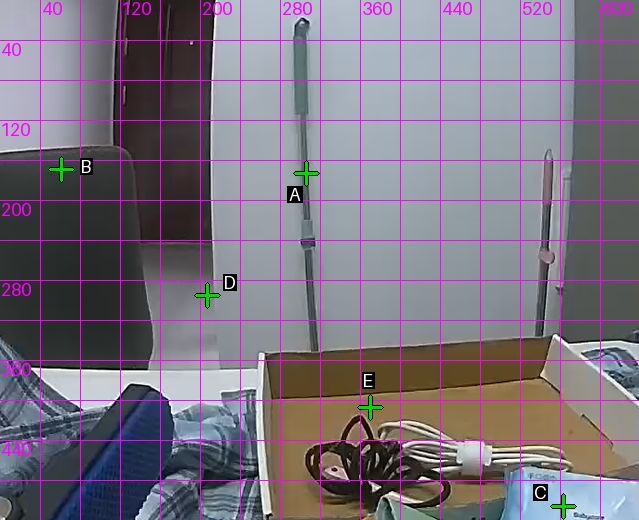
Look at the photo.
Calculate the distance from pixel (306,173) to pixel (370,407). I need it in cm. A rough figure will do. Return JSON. {"answer_cm": 106}
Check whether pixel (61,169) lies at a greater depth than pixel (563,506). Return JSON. {"answer": true}
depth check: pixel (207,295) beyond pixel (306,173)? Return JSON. {"answer": true}
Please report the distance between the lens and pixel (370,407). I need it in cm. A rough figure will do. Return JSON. {"answer_cm": 42}
